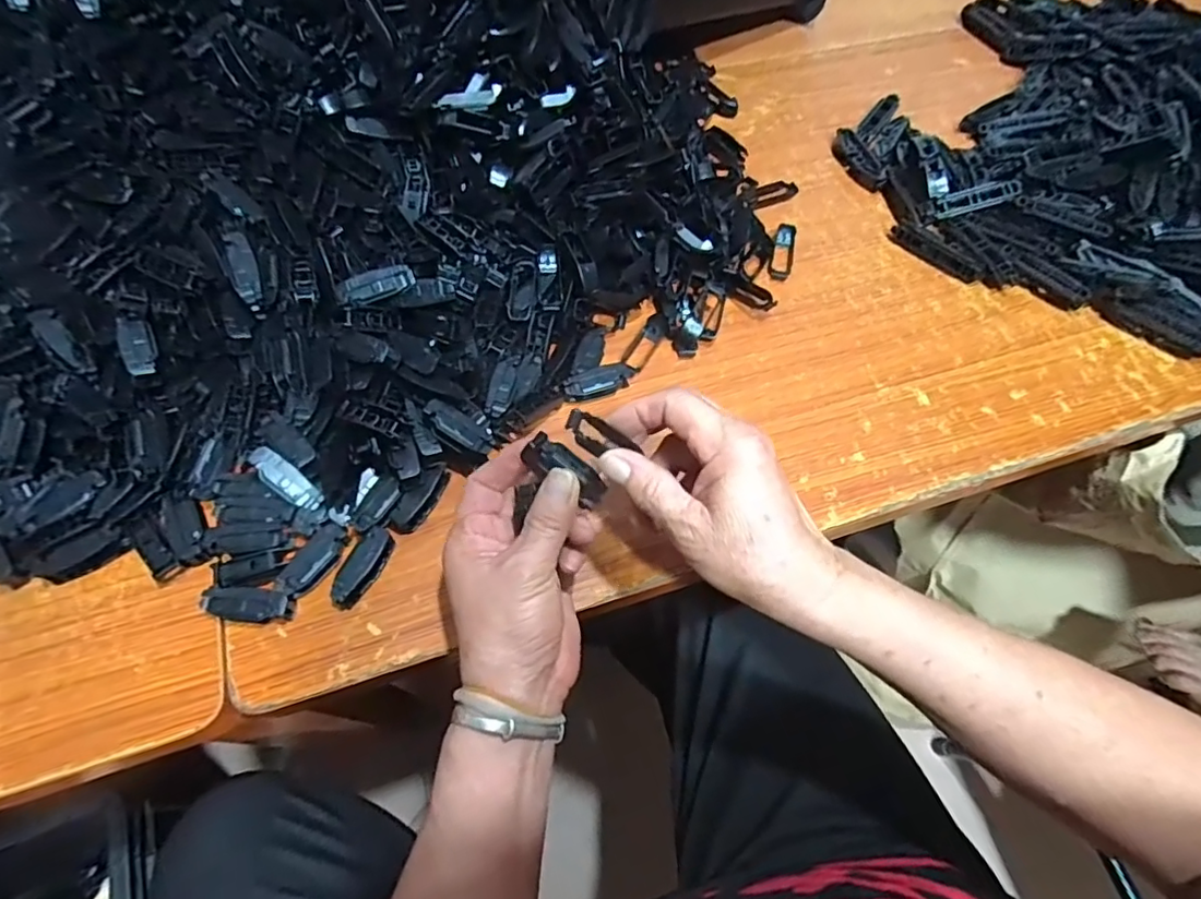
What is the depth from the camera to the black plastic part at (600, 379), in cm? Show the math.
Opposite edges: (564, 394), (636, 370)
True span across the view: about 5.5 cm
Apparent span = sqrt((636 - 564)^2 + (394 - 370)^2) = 76 px
Focal length: about 610 px
Depth = focal length * true span / apparent span = 610 * 5.5 / 76 = 44.1 cm
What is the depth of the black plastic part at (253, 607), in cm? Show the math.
Opposite edges: (202, 603), (293, 606)
True span across the view: about 5.5 cm
Apparent span = sqrt((293 - 202)^2 + (606 - 603)^2) = 91 px
Depth = focal length * true span / apparent span = 610 * 5.5 / 91 = 36.9 cm
